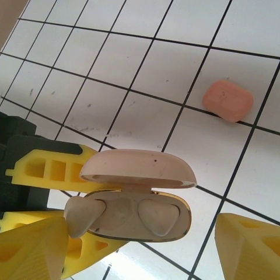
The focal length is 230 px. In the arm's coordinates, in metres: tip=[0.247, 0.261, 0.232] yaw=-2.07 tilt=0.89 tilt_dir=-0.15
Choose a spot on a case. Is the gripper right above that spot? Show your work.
Case: at (179, 206)
Where the gripper would land: (149, 227)
Gap right in the image ≈ 0.012 m
Gap up in the image ≈ 0.009 m
Image right, in the arm's axes = (cos(yaw), sin(yaw)) = (cos(-2.07), sin(-2.07)) = (-0.479, -0.878)
Image up, in the arm's axes = (-sin(yaw), cos(yaw)) = (0.878, -0.479)
Move = gap right · image right + gap up · image up = 0.012 · (-0.479, -0.878) + 0.009 · (0.878, -0.479) = (0.002, -0.015) m
New position = tip + move = (0.247, 0.261) + (0.002, -0.015) = (0.249, 0.246) m
Length of the move = √(0.002² + (-0.015)²) = 0.015 m
Lined up (within 0.02 m)? 0.015 < 0.02, so yes
